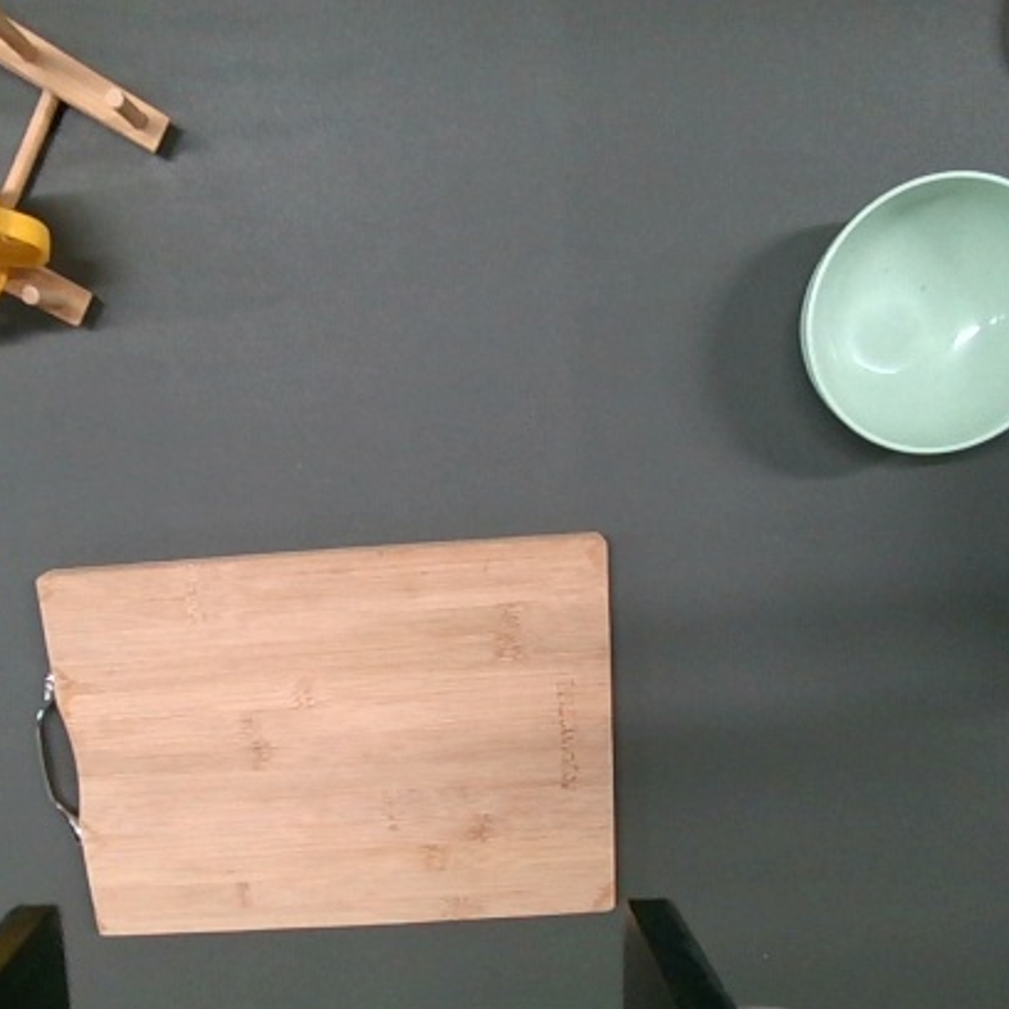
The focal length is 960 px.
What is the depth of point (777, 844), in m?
0.596
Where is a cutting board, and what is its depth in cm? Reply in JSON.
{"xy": [332, 738], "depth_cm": 57.4}
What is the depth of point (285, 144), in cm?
50.8
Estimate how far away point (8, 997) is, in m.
0.129
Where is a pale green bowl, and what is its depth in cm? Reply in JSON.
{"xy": [940, 307], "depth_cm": 50.7}
